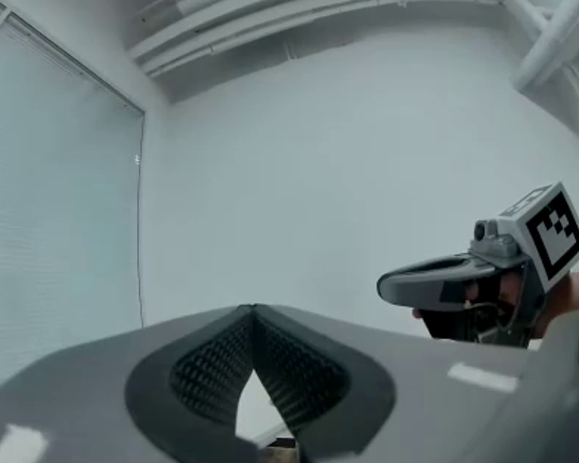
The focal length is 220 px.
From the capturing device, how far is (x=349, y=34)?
1.434 m

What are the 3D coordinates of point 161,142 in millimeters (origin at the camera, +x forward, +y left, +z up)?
(1462, 988, 677)

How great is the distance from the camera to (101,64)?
2.770ft

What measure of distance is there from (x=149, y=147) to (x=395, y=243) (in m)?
1.732

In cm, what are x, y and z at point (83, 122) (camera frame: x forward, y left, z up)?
(78.7, 108.2, 55.1)

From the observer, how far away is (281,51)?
1.510 meters

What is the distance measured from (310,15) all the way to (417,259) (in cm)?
177.0

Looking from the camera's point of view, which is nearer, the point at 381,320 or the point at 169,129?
the point at 381,320

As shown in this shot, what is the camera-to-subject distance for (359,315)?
1.223 meters

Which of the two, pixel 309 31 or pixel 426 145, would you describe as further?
pixel 309 31

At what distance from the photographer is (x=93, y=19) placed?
70.1 centimetres

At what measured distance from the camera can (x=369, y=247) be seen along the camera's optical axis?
126.0cm

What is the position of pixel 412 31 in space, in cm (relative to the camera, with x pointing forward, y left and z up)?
(135.4, -112.8, 162.6)

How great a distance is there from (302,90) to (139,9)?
169.9cm

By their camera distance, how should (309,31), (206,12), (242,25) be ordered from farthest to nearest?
(309,31) → (242,25) → (206,12)

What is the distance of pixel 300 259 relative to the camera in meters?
1.304

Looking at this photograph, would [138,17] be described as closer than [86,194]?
No

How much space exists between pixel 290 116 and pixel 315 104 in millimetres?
199

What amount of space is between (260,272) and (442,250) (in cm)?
106.2

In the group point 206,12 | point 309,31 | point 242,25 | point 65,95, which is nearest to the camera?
point 65,95

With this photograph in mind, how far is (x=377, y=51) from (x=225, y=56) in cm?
133.2

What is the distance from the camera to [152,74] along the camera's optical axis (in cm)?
131.8

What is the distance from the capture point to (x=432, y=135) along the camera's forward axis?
1.268 m
